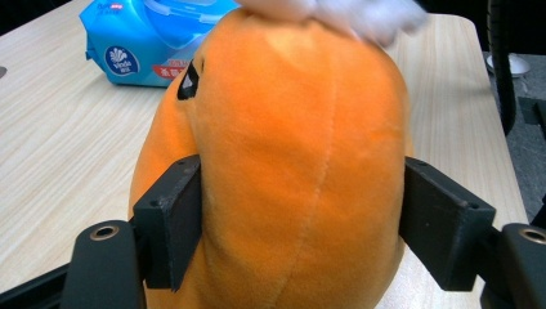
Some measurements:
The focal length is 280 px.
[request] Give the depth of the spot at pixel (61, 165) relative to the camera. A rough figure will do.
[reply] ~0.21 metres.
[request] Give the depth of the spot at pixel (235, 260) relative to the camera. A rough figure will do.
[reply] ~0.07 metres.
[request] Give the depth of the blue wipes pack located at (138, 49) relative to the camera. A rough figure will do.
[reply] ~0.24 metres.
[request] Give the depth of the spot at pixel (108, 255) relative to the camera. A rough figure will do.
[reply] ~0.05 metres.
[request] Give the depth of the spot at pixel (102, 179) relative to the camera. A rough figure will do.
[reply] ~0.20 metres.
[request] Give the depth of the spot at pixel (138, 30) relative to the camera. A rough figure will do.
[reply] ~0.23 metres.
